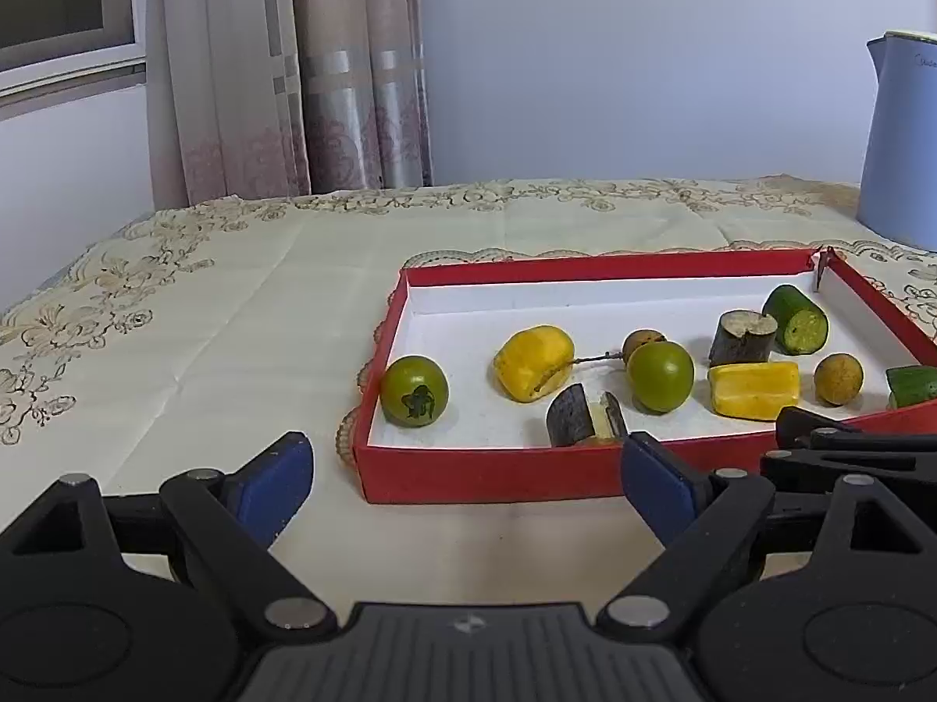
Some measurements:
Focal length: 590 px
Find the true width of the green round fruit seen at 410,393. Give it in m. My estimate is 0.034 m.
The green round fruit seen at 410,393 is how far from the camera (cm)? Looks like 27.6 cm.
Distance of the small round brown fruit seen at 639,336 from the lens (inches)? Close to 12.5 in.
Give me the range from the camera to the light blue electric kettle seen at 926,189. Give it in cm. 47.0 cm or so.
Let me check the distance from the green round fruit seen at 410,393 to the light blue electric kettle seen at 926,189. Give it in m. Roughly 0.571 m.
